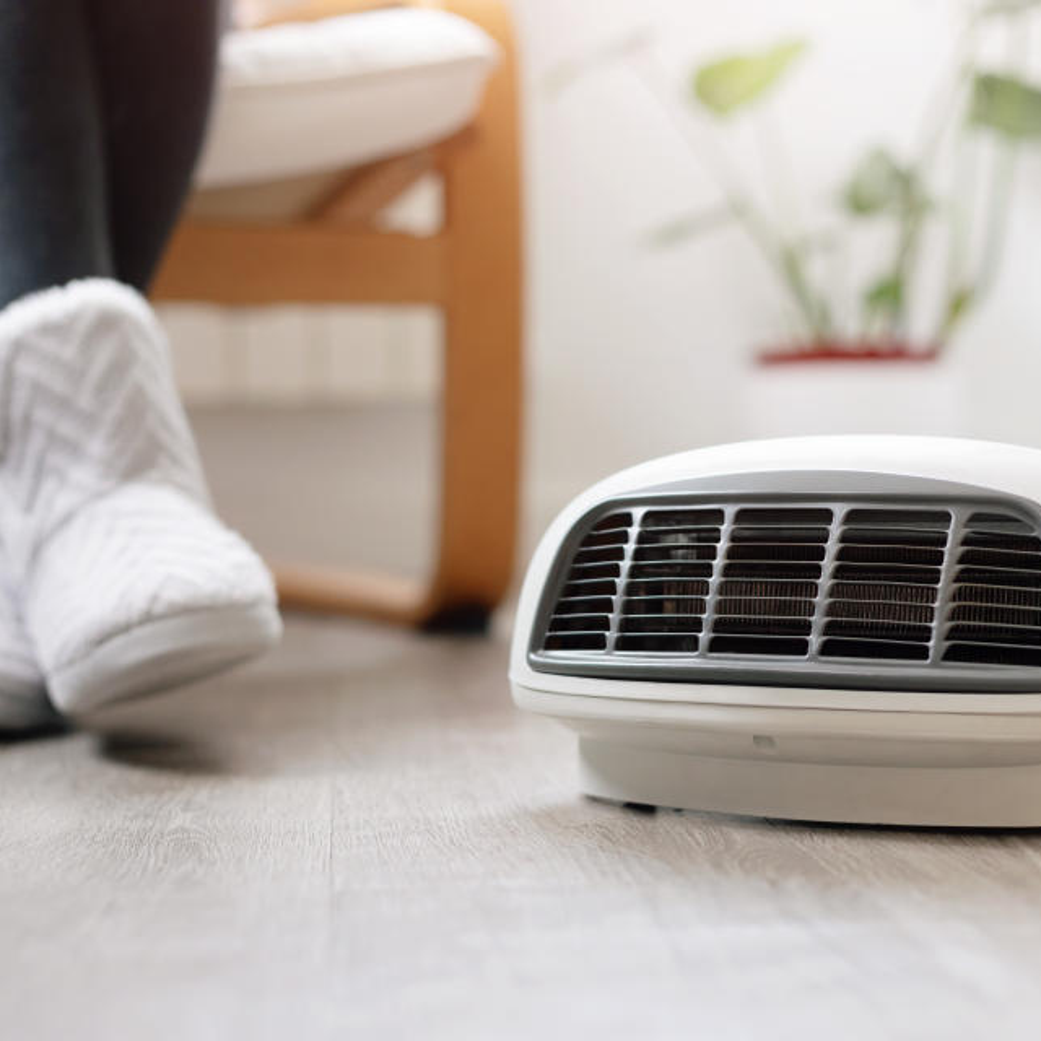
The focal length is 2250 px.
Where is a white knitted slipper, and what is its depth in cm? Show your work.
Pixel: (104, 498)
Edges: (26, 296), (176, 683)
Size in the image = sqrt((176 - 26)**2 + (683 - 296)**2) = 415 px
True size ~ 18.9 cm
Distance from the camera = focal length * true size / size in the image = 2250 * 18.9 / 415 = 102.5 cm
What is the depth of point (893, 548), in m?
0.82
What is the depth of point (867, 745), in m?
0.82
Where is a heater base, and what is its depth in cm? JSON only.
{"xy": [872, 786], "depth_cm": 83.8}
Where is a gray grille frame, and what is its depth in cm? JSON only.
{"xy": [823, 666], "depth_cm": 81.0}
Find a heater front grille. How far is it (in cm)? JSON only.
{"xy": [817, 594], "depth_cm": 82.0}
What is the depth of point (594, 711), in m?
0.85
